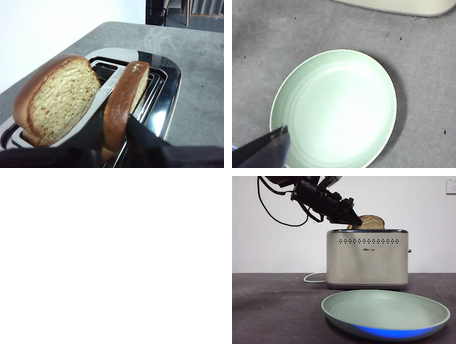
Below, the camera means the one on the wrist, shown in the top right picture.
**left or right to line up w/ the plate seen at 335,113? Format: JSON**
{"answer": "left"}

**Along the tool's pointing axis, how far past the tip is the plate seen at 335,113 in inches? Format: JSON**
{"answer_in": 9.0}

